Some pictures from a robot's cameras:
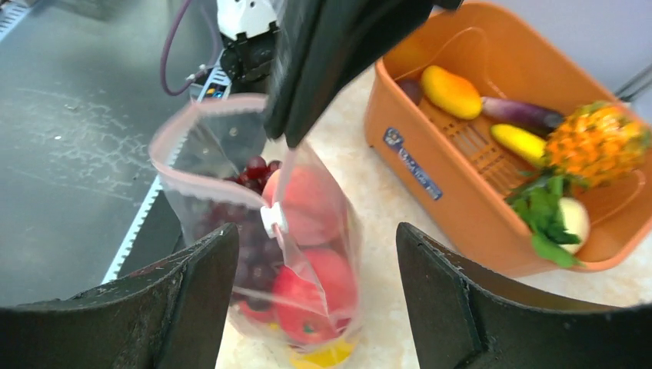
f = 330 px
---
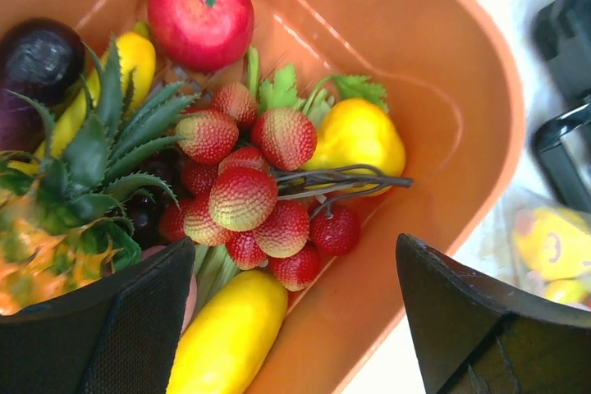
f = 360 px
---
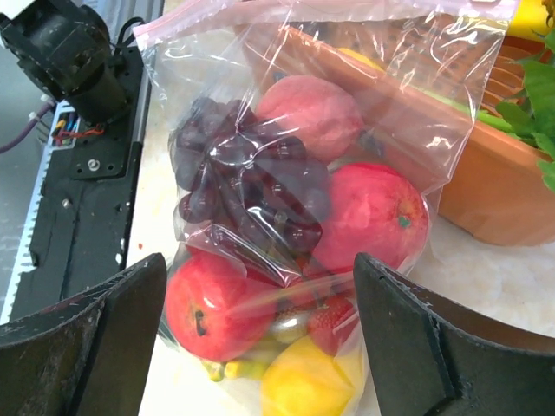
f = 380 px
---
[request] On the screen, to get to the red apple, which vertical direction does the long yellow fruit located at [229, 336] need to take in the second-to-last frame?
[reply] Up
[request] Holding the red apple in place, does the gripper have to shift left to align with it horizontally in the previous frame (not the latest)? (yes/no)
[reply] Yes
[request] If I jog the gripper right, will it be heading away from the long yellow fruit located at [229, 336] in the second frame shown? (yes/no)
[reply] Yes
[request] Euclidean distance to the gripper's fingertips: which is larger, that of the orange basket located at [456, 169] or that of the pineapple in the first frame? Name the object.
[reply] The pineapple
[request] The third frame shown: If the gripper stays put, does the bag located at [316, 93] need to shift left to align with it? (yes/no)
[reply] Yes
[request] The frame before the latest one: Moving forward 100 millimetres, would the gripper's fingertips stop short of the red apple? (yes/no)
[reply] Yes
